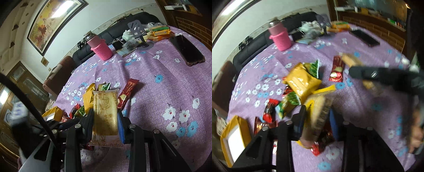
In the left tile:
Q1. Which one is farther, camera-wise: the black sofa near [119, 30] or the brown chair near [59, 75]? Answer in a sentence.
A1. Between the black sofa near [119, 30] and the brown chair near [59, 75], the object deeper in the scene is the brown chair.

Q2. the depth at the spot at pixel [86, 146] in mm? Answer in a sentence.
A2. From the lens, the spot at pixel [86, 146] is about 157 mm away.

Q3. does the spot at pixel [72, 39] sit closer to the lens than the spot at pixel [112, 25] does
Return a boolean.
A3. False

